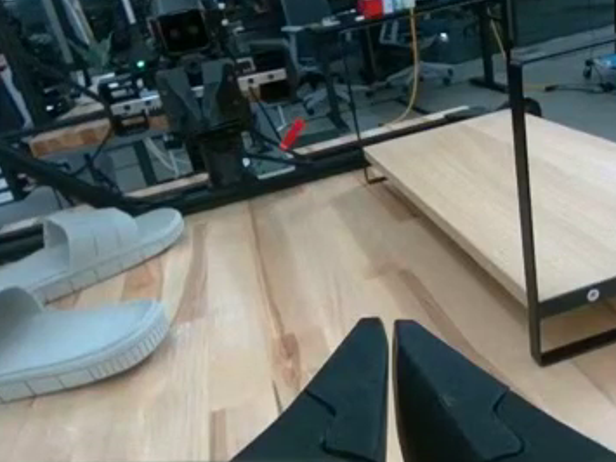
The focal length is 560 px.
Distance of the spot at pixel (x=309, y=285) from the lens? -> 494 mm.
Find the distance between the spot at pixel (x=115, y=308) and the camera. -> 477 mm.
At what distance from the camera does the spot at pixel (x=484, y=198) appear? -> 462 mm.
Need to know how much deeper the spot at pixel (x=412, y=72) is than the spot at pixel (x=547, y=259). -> 4799 mm.
